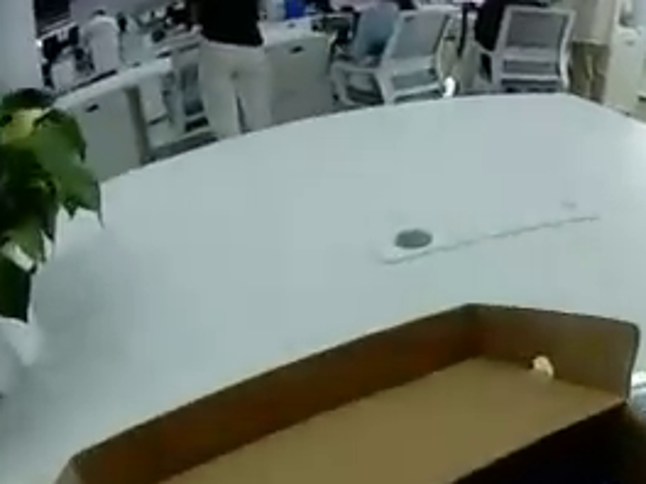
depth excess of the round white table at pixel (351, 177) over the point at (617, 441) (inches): 20.6
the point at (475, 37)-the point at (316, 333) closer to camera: point at (316, 333)
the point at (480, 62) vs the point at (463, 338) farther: point at (480, 62)
